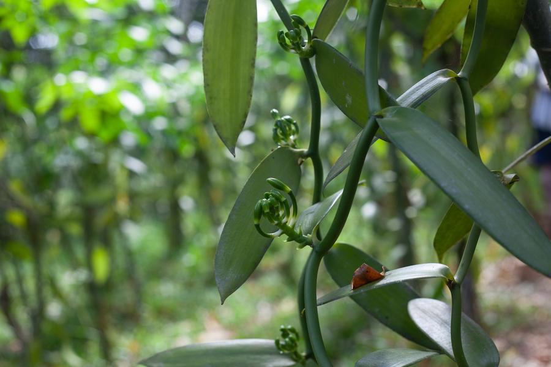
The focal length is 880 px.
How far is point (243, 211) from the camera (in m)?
0.765
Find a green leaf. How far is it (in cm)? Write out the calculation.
Location: (242, 226)
Edges: (220, 298), (285, 147)
Apparent size = √((285 − 220)² + (298 − 147)²) = 164 px
Physical size ≈ 14.3 cm
Distance from the camera = focal length × physical size / apparent size = 880 × 14.3 / 164 = 76.7 cm
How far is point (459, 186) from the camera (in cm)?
60.1
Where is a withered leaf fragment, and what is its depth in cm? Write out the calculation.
Location: (365, 276)
Edges: (352, 281), (384, 269)
Apparent size = √((384 − 352)² + (281 − 269)²) = 34 px
Physical size ≈ 2.8 cm
Distance from the camera = focal length × physical size / apparent size = 880 × 2.8 / 34 = 72.5 cm
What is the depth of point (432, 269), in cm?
69.3
